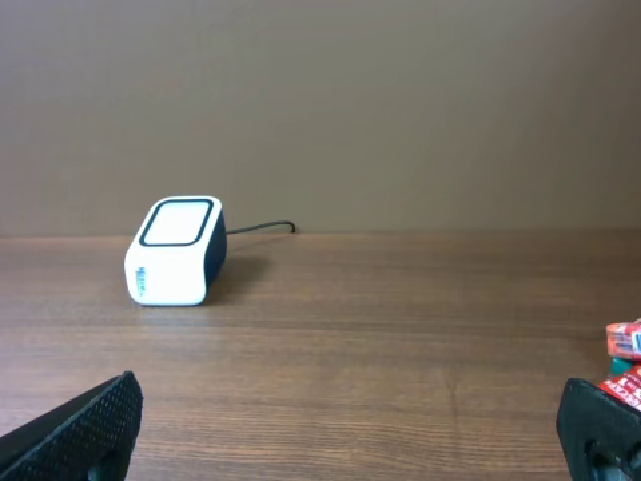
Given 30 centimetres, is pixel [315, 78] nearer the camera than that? Nope.
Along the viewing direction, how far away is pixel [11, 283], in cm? 56.4 centimetres.
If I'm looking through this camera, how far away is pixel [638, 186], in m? 0.551 metres.
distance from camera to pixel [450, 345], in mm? 393 millimetres.
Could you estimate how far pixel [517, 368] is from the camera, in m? 0.359 metres.
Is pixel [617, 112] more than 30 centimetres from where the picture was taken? Yep.
